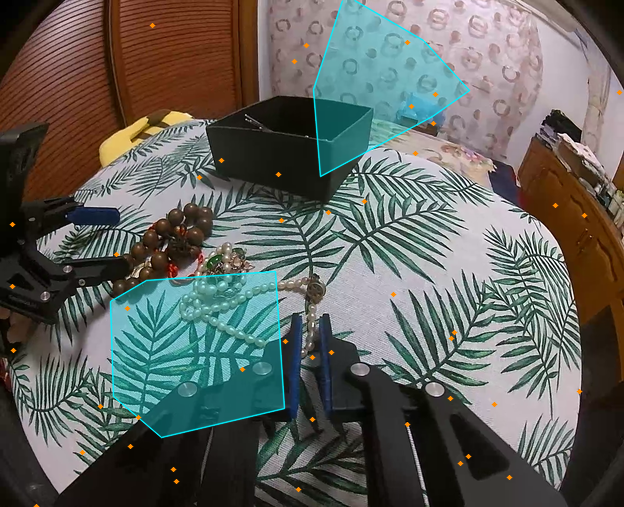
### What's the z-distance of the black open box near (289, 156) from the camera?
about 17.5 cm

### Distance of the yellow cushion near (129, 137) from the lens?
about 47.2 cm

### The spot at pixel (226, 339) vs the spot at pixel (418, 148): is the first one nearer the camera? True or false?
true

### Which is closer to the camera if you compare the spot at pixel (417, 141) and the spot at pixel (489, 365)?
the spot at pixel (489, 365)

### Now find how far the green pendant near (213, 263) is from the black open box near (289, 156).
about 10.0 cm

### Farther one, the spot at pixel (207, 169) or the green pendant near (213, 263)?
the spot at pixel (207, 169)

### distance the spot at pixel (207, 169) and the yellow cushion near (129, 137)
about 53.7 cm

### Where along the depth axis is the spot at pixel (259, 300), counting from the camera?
about 14.0 cm

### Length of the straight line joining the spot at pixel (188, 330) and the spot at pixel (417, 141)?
about 123.9 cm

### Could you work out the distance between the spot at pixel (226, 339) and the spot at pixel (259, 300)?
about 3.1 cm

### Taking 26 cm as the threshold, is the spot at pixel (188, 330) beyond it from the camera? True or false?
false

